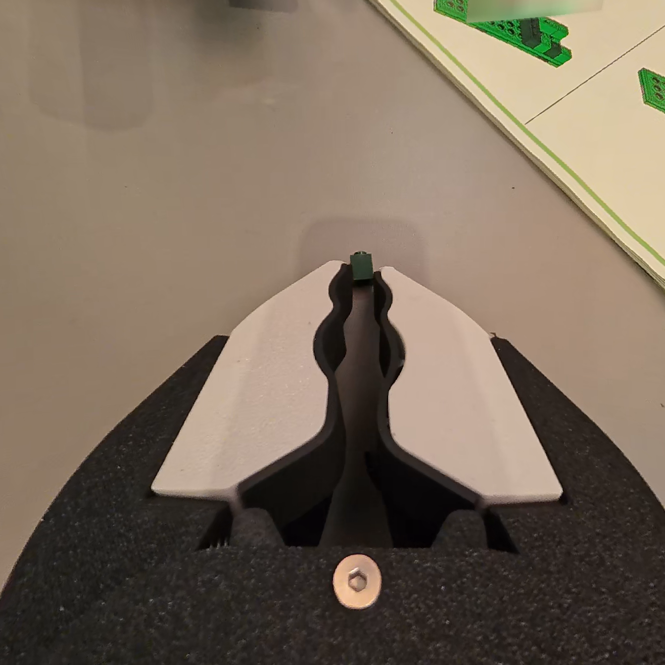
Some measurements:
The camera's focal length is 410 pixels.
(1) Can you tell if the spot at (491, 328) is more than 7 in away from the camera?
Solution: nope
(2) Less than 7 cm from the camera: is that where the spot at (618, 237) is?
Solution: nope
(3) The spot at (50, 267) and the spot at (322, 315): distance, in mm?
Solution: about 117 mm
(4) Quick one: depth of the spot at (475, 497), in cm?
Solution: about 6.3 cm
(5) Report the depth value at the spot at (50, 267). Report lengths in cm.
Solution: about 15.7 cm
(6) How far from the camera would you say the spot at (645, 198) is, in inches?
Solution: about 5.9 in
